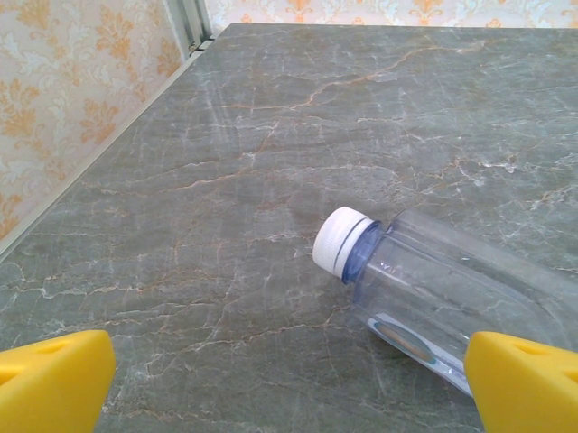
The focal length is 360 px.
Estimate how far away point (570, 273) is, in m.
0.18
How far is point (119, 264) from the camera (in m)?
0.21
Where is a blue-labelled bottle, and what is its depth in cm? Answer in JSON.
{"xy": [434, 286], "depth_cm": 12.9}
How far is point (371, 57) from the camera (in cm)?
34.5
